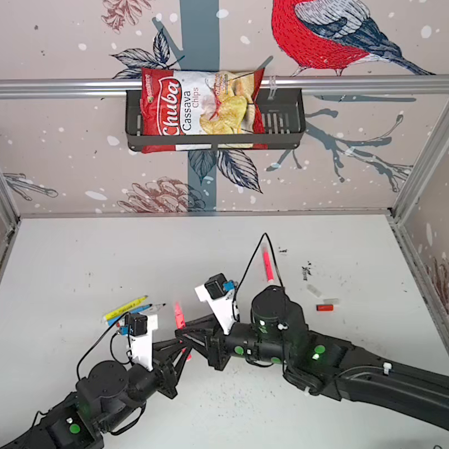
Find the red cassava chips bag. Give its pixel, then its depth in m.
(173, 101), 0.891 m
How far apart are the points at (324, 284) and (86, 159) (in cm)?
73.3
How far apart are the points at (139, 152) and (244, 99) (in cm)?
26.1
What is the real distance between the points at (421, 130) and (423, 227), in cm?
27.4
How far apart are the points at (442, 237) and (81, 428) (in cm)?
101.8
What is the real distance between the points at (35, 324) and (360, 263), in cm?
86.9
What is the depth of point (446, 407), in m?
0.467
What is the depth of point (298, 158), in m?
1.142
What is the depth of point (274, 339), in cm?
59.5
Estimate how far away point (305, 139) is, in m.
1.088
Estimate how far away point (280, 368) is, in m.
0.923
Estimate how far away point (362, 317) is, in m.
1.007
